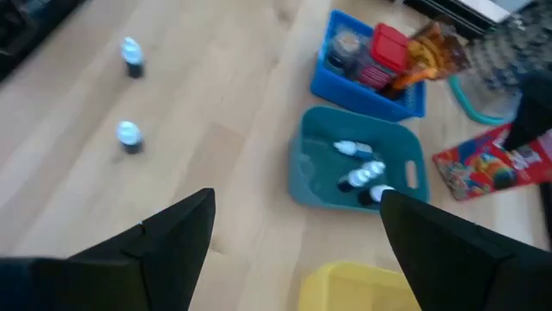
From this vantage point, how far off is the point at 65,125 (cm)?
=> 27.0 centimeters
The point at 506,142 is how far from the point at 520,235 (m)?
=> 0.183 meters
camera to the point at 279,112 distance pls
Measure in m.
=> 0.354 meters
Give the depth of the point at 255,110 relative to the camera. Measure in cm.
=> 34.5 centimeters
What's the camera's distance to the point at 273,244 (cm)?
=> 29.1 centimeters
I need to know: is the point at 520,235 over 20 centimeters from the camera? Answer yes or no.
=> yes
